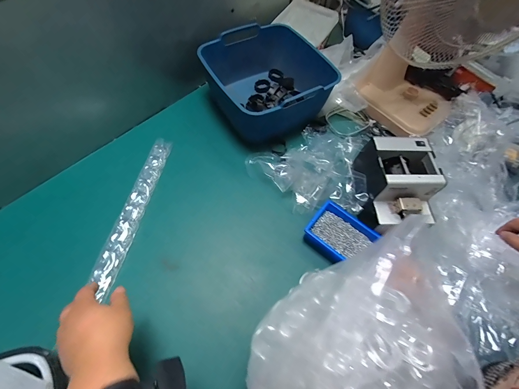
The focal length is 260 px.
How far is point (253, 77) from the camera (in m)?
0.636
